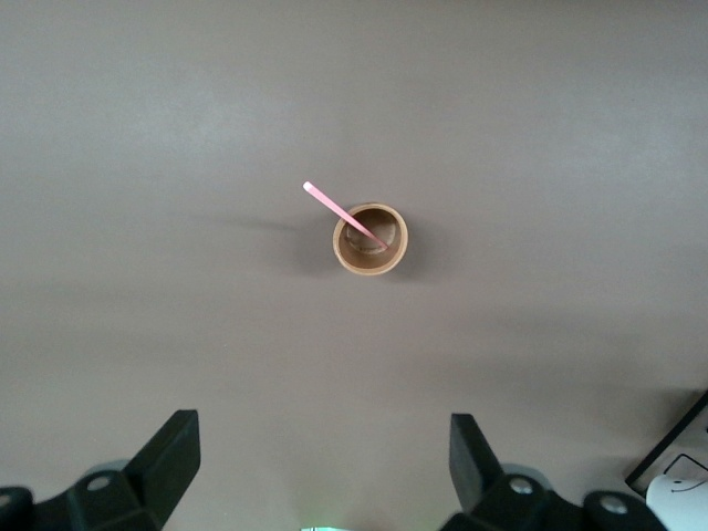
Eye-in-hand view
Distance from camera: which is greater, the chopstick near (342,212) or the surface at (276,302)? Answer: The surface at (276,302)
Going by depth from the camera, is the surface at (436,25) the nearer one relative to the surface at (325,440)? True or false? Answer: True
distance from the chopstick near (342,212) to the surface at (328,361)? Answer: 10.8 inches
